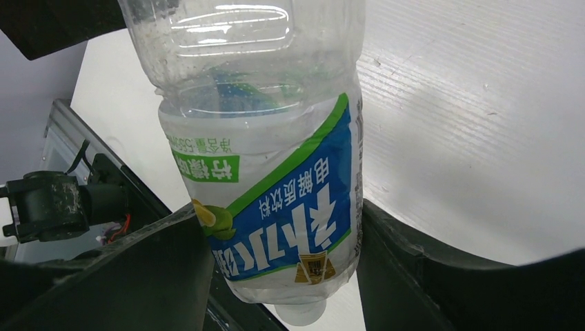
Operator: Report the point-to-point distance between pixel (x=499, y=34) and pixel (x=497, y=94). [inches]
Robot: The estimated distance from pixel (x=497, y=94) to pixel (x=499, y=34) is 1.9 inches.
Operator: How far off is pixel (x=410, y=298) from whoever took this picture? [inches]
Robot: In this image, the depth of pixel (x=410, y=298) is roughly 3.0 inches.
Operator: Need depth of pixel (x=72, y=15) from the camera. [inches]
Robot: Seen from the camera, pixel (x=72, y=15) lies at a depth of 4.3 inches.
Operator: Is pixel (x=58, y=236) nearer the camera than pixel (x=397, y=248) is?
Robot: Nope
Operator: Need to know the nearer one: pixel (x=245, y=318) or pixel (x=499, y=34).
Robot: Comparing pixel (x=245, y=318) with pixel (x=499, y=34), the nearer to the camera is pixel (x=499, y=34).
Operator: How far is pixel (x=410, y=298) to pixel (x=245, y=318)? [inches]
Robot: The estimated distance from pixel (x=245, y=318) to pixel (x=410, y=298) is 13.7 inches.
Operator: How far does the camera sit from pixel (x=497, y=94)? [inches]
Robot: The photo places pixel (x=497, y=94) at a depth of 9.5 inches.
